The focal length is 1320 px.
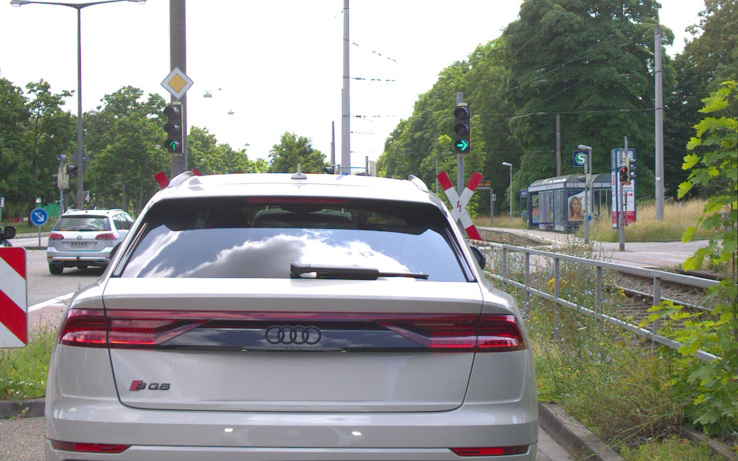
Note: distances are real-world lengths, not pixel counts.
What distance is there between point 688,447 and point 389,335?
10.4ft

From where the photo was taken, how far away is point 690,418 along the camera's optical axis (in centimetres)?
766

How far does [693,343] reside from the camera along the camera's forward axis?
8312 millimetres

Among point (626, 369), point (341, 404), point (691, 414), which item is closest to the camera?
point (341, 404)

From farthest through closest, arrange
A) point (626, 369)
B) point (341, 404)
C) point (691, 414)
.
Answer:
1. point (626, 369)
2. point (691, 414)
3. point (341, 404)

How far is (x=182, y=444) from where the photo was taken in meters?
4.61

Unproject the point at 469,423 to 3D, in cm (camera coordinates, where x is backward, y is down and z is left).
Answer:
(-469, 70, -37)

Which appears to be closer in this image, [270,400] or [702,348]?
[270,400]

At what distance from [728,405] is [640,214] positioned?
48333 mm

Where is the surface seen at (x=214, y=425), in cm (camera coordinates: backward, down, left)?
(-468, 70, 54)

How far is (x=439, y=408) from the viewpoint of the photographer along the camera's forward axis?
472 centimetres

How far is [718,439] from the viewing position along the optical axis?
24.4 ft

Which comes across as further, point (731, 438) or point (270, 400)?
point (731, 438)

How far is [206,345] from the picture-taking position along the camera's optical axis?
4.73 metres

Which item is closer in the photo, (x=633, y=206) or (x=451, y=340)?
(x=451, y=340)

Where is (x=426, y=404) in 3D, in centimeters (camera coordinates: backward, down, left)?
(-469, 63, -21)

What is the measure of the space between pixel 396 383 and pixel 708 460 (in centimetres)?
294

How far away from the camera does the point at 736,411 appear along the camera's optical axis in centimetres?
680

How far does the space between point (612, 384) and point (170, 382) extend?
159 inches

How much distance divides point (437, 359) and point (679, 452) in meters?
3.01

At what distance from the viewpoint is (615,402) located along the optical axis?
25.2 ft

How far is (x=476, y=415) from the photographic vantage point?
4.71 meters

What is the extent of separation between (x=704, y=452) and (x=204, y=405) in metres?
3.71
